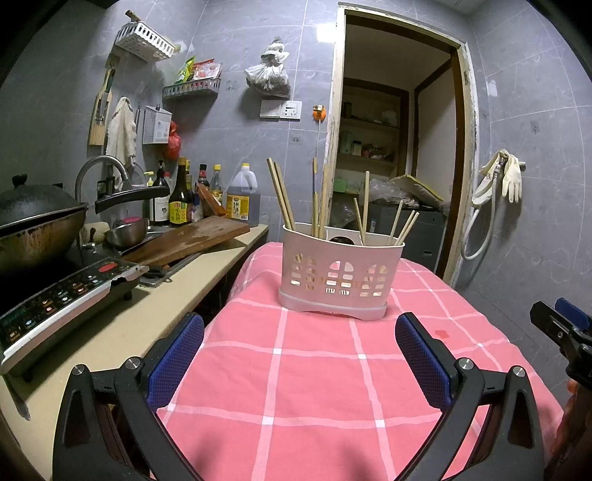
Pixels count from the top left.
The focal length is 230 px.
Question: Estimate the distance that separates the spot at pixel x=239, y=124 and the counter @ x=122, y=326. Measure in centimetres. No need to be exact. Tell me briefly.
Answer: About 90 centimetres.

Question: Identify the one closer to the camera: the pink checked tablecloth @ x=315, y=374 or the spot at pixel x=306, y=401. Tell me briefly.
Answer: Looks like the spot at pixel x=306, y=401.

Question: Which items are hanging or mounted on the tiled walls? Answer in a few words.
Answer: Baskets, a plastic bag, a cloth, gloves, sockets

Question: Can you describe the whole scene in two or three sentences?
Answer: This is a kitchen with grey tiled walls, where a table with a pink checked cloth holds a pale basket with chopsticks standing in it. A counter on the left has a stove, a lidded pan, a faucet and bottles. A doorway at the back opens onto another space with shelves, and gripper jaws are visible in the foreground.

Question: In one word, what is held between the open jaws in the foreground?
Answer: Nothing

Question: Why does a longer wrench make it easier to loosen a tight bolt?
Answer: A longer handle gives more leverage, so the same push produces more turning force.

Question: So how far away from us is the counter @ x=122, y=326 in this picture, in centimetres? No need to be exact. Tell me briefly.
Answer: Approximately 23 centimetres.

